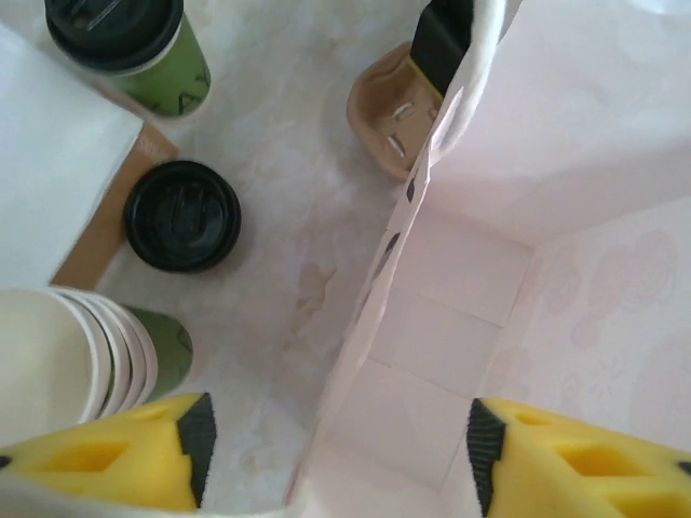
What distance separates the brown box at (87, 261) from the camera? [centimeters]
Approximately 34 cm.
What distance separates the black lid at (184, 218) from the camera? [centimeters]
Approximately 35 cm.
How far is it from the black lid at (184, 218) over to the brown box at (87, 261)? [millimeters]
Best guess: 82 mm.
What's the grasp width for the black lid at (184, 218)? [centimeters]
I'd estimate 9 cm.
